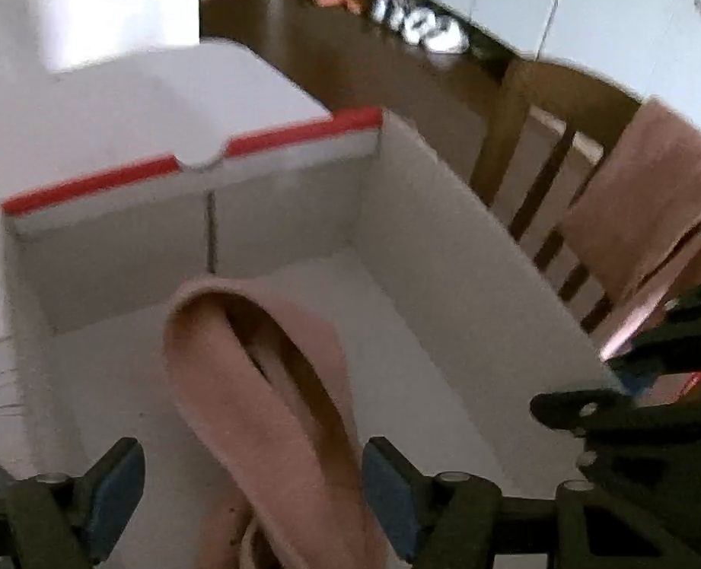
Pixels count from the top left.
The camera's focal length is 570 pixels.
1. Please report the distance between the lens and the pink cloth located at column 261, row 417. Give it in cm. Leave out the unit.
22.6
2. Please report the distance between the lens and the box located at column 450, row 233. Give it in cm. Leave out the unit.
28.7
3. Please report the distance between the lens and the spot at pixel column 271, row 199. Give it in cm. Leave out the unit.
30.6
